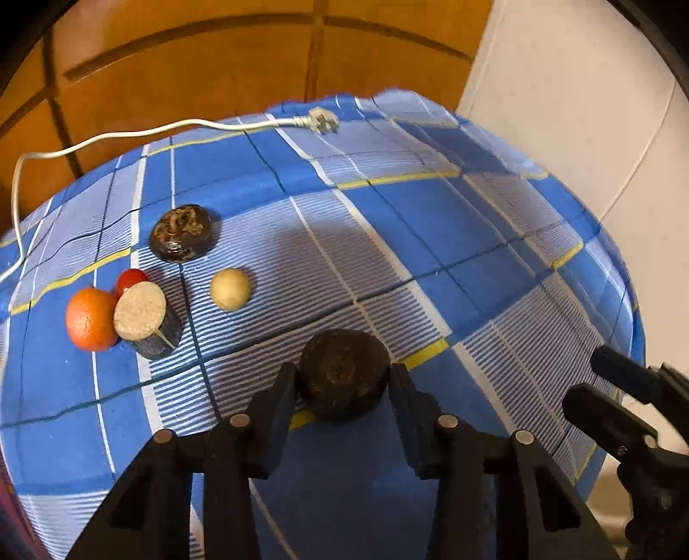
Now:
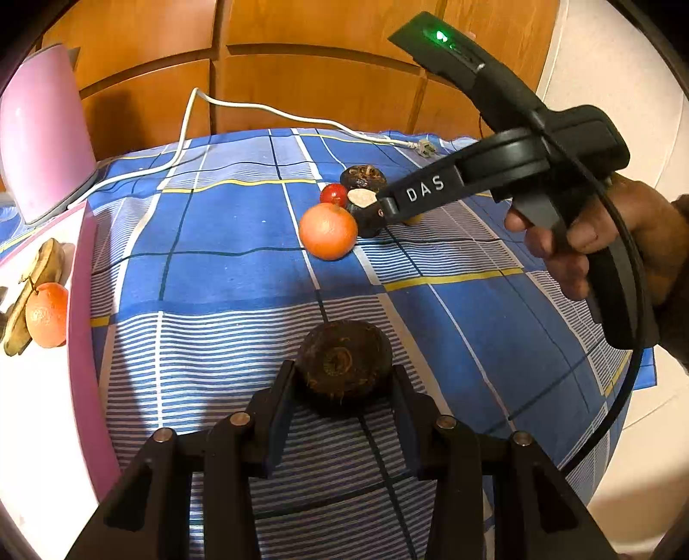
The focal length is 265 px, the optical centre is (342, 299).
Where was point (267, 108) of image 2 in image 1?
[110, 135]
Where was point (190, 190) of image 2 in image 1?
[29, 304]
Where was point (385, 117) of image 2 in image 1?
[271, 88]
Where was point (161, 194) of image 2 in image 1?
[11, 318]
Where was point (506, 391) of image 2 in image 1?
out of view
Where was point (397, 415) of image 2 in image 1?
on the gripper
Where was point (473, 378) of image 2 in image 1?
out of view
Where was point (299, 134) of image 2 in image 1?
[148, 154]
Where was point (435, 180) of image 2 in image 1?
moved
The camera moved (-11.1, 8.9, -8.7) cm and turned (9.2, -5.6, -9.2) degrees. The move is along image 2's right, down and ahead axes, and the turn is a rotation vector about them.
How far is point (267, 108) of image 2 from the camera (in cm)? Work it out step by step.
Match in image 1: (110, 135)
Lens distortion: too large to triangulate
Depth: about 31.1 cm
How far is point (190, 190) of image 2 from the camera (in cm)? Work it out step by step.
Match in image 1: (29, 304)
Lens distortion: too large to triangulate
Depth: about 21.4 cm
